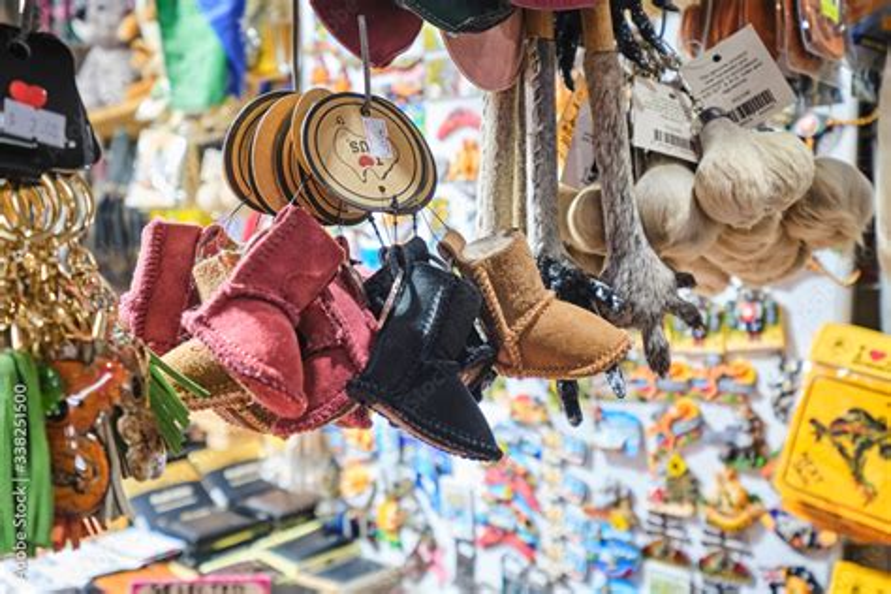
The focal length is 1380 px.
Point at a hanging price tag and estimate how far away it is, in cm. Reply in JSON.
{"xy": [739, 79], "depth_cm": 97.8}
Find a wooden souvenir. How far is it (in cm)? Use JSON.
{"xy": [369, 155], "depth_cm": 74.8}
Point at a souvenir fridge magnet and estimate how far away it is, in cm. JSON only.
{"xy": [797, 532], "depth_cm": 131.0}
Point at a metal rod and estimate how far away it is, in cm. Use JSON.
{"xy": [365, 62], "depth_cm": 77.3}
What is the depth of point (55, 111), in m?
0.662
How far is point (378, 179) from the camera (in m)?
0.749
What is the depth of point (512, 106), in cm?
88.7
